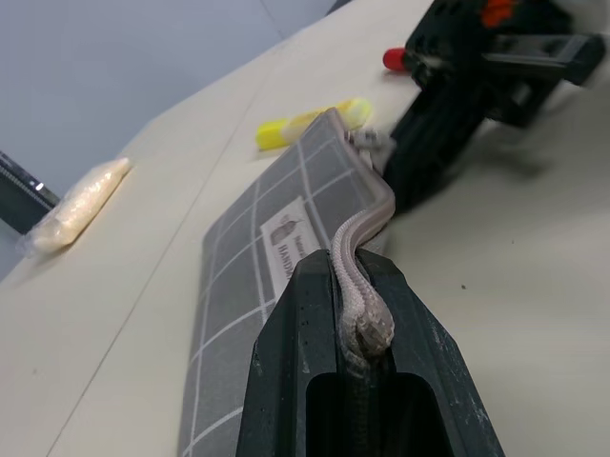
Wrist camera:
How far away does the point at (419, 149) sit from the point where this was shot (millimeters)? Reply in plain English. The range from the camera to the point at (419, 149) is 172 mm.
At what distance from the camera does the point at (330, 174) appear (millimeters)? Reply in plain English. The depth of the point at (330, 174) is 163 mm.
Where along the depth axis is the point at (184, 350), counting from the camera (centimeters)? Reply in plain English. The distance from the camera to the point at (184, 350) is 21.3 cm.
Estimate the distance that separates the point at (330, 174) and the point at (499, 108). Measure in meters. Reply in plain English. Measured point to point, the point at (330, 174) and the point at (499, 108) are 0.080 m apart.
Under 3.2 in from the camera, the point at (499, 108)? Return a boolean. False
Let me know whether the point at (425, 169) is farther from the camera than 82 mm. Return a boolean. True
